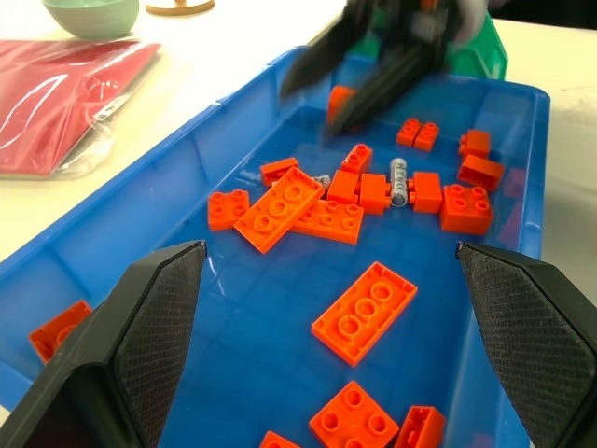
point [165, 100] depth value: 40.8 centimetres.
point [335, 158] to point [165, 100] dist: 21.7 centimetres.
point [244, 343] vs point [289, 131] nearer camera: Point [244, 343].
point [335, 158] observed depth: 31.9 centimetres.
